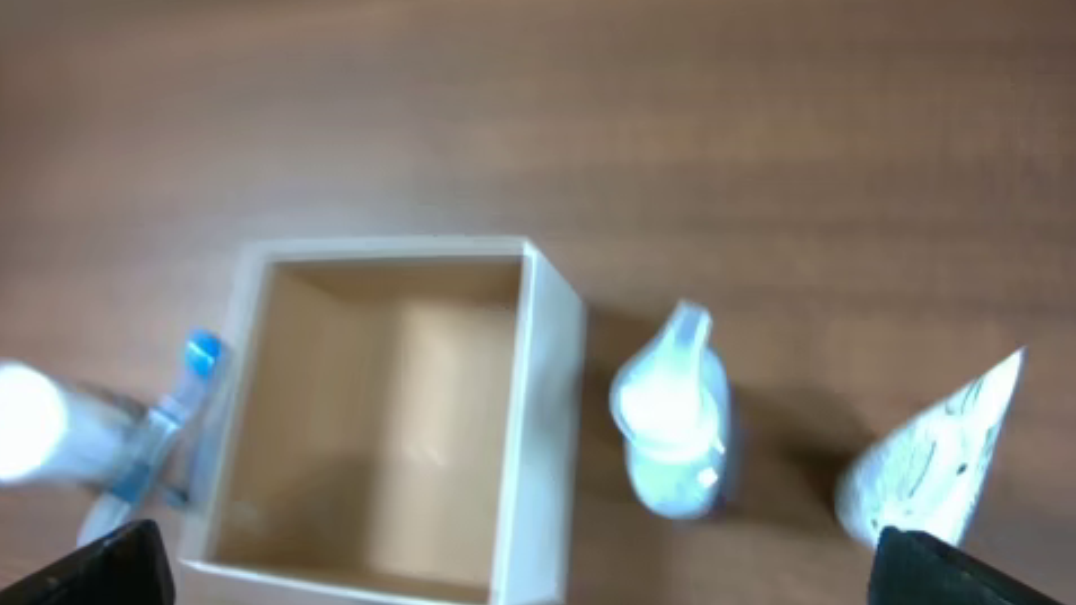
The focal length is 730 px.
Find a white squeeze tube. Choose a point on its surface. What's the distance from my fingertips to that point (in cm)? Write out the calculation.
Where the fingertips would meet: at (537, 559), depth ≈ 9.5 cm
White squeeze tube: at (32, 432), depth ≈ 50.2 cm
Forward = object depth - fingertip depth = 50.2 - 9.5 = 40.7 cm
Right of the fingertips ≈ -35.1 cm
Down from the fingertips ≈ 6.3 cm
Straight-line distance = sqrt(forward^2 + right^2 + down^2) = sqrt(40.7^2 + (-35.1)^2 + 6.3^2) = 54.1 cm
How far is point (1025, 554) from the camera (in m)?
0.36
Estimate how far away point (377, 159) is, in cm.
58.2
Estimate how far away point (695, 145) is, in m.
0.50
